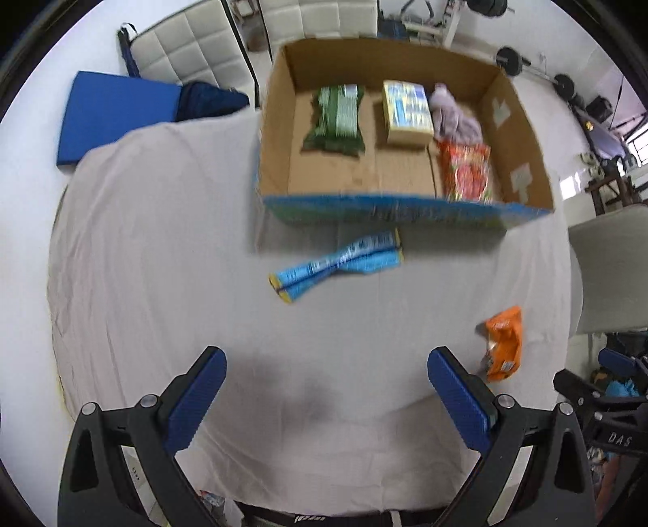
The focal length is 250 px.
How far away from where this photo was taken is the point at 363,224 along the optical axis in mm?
312

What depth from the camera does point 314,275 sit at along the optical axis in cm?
30.4

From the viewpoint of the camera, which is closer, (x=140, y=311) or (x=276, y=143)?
(x=276, y=143)

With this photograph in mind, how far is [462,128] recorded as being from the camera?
0.264 meters

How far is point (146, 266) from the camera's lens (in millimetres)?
329

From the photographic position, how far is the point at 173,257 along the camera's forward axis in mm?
327

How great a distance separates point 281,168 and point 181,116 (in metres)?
0.684

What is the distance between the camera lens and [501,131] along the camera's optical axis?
0.256m

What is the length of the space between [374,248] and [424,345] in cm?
14.2

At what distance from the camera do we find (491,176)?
0.975 ft

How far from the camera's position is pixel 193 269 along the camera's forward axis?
32.4cm

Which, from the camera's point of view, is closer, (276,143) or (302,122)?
(276,143)

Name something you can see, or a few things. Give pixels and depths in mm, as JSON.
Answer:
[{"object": "red packet", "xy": [465, 172], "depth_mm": 271}, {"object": "cardboard box", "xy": [405, 211], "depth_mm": 253}, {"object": "cloth-covered counter", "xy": [161, 283], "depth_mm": 325}, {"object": "blue packet", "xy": [335, 266], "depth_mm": 301}, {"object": "green packet", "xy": [335, 120], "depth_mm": 279}, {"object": "lilac cloth", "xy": [453, 118], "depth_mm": 264}]

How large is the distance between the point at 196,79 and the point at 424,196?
0.965m

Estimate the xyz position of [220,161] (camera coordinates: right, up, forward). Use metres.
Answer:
(-0.164, 0.179, 0.337)

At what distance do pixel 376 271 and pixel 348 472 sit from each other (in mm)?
299

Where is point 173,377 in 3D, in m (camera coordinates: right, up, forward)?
(-0.237, -0.158, 0.311)
